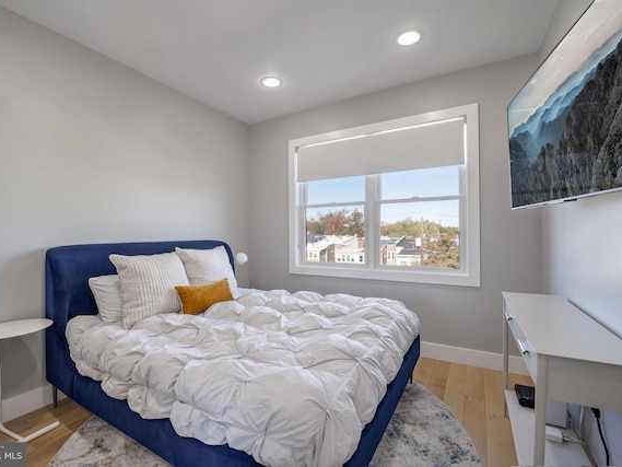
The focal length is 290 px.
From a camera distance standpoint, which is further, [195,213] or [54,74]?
[195,213]

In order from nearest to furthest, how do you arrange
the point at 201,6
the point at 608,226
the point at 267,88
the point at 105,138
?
the point at 608,226 < the point at 201,6 < the point at 105,138 < the point at 267,88

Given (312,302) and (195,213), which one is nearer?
(312,302)

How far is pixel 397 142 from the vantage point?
118 inches

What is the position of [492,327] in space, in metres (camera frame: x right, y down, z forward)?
(1.61, 0.84, 2.63)

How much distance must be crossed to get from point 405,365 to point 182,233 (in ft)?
8.03

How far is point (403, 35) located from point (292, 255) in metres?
2.45

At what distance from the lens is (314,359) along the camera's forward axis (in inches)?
51.7

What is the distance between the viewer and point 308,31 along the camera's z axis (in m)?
2.14

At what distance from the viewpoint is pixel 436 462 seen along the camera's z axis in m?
1.55

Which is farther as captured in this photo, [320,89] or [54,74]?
[320,89]

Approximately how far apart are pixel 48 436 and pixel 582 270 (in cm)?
326

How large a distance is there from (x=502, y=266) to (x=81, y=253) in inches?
135

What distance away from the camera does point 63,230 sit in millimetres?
2105

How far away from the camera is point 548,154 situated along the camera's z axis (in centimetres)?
155

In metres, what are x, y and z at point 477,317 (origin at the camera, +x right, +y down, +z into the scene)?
(1.51, 0.77, 2.68)

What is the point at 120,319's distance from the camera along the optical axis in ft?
6.47

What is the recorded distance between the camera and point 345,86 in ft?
9.71

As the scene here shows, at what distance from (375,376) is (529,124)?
5.50ft

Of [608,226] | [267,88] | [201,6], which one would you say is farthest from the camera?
[267,88]

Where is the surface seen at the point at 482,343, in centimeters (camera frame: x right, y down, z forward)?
(155, 100, 266)

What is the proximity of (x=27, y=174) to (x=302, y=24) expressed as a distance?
2.20 m

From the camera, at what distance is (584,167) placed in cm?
127
